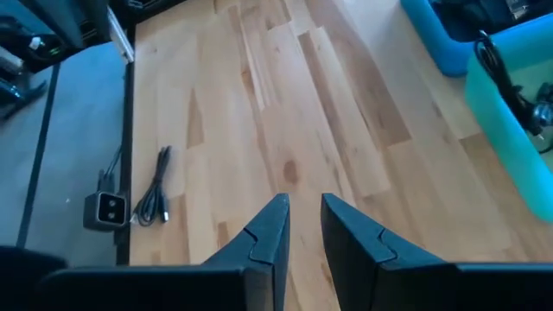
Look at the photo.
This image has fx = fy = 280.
Query: so is the blue bin at 450,52 left of the tool tip or what
(Y/N)
Result: N
Query: left or right for the light teal bin at 527,50
Result: right
Query: My camera shows the light teal bin at 527,50; should I move up or down in this frame to point straight at it?
Result: up
Query: Given the wrist camera frame, should the end effector be moved up or down to point directly at the blue bin at 450,52?
Result: up
